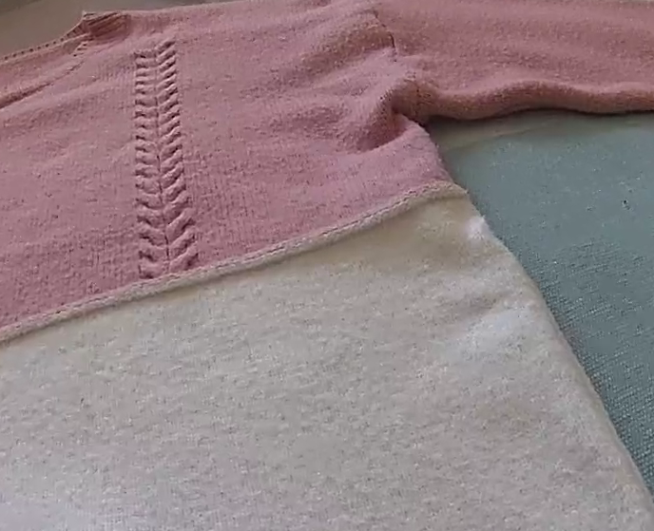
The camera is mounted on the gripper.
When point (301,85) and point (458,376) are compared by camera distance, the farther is point (301,85).
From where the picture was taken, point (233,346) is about 0.21 metres away.
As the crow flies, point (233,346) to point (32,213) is 0.12 metres.
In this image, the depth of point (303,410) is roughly 0.19 metres.
